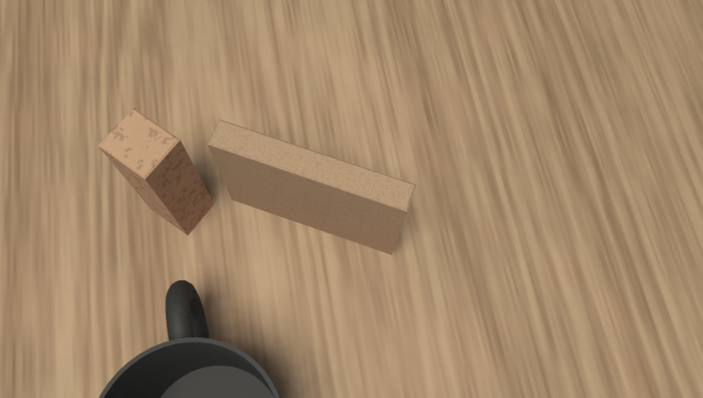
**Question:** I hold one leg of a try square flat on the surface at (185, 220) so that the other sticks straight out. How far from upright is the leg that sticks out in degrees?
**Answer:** ~90 degrees.

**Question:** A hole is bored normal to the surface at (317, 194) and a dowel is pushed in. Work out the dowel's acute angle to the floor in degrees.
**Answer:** ~0 degrees.

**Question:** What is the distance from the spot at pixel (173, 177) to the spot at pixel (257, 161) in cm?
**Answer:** ~3.8cm.

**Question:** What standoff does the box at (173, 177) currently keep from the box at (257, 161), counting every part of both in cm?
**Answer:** ~0.9cm.

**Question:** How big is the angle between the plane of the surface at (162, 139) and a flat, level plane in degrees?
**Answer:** ~0 degrees.

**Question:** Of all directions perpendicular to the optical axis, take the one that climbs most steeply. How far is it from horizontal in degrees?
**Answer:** ~20 degrees.

